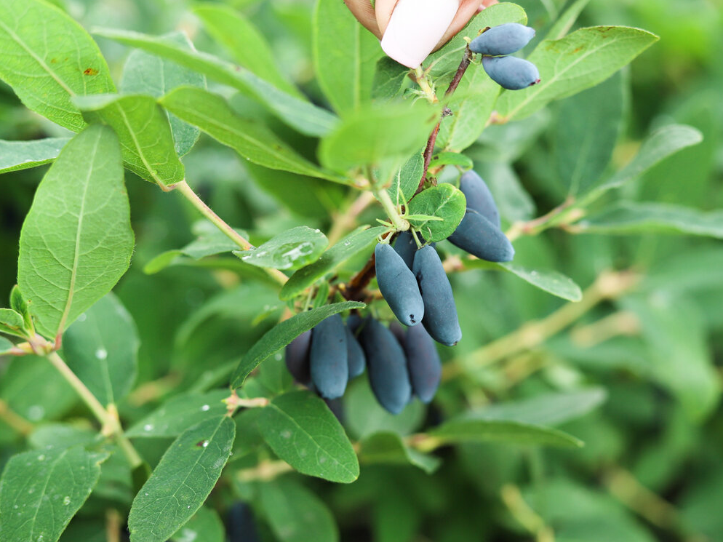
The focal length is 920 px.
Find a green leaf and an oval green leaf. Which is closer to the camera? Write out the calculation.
Green leaf: at (235, 79), depth ≈ 15.0 cm
Oval green leaf: at (75, 232), depth ≈ 17.7 cm
Depths: 15.0 < 17.7
Answer: green leaf
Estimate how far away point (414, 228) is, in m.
0.18
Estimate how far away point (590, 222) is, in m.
0.25
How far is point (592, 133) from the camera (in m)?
0.26
